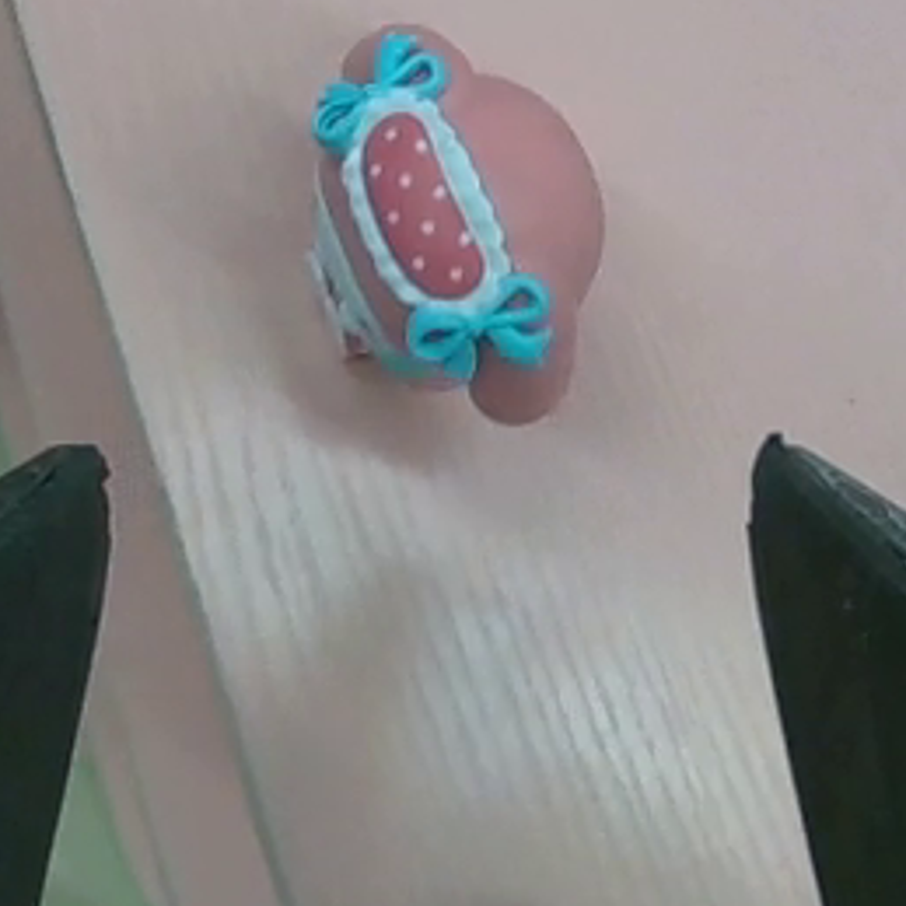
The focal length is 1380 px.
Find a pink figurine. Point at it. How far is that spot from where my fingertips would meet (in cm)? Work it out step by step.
Where the fingertips would meet: pixel (424, 460), depth ≈ 14.9 cm
Pink figurine: pixel (459, 204), depth ≈ 17.9 cm
Forward = object depth − fingertip depth = 17.9 − 14.9 = 3.0 cm
Right of the fingertips ≈ 0.4 cm
Down from the fingertips ≈ -3.0 cm
Straight-line distance = √(forward² + right² + down²) = √(3.0² + 0.4² + (-3.0)²) = 4.3 cm
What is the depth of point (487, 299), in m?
0.179
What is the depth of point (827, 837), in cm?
11.8
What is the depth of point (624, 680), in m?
0.224
